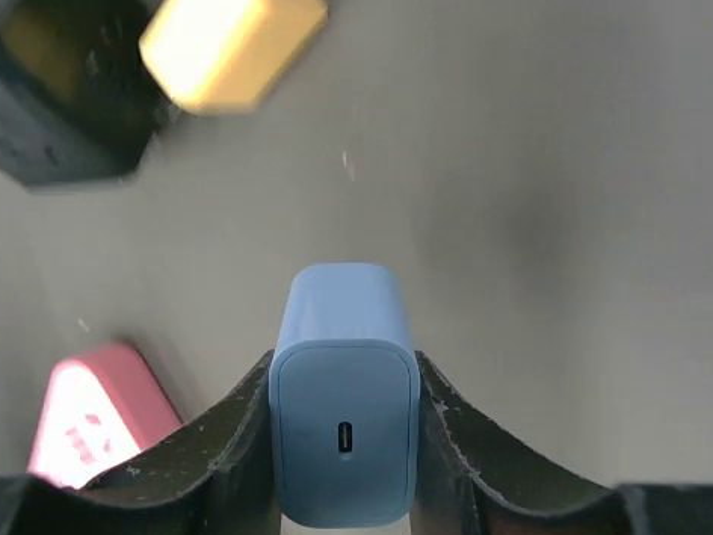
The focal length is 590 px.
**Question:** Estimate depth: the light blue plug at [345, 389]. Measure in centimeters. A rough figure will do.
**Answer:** Looks like 11 cm.

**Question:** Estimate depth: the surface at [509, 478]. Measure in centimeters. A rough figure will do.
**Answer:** Looks like 7 cm.

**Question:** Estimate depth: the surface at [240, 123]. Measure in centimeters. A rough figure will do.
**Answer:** Looks like 22 cm.

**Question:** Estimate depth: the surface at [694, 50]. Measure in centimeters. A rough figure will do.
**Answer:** Looks like 15 cm.

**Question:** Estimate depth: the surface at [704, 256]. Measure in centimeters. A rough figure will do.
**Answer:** Looks like 16 cm.

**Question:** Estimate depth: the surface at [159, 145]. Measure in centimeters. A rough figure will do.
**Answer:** Looks like 24 cm.

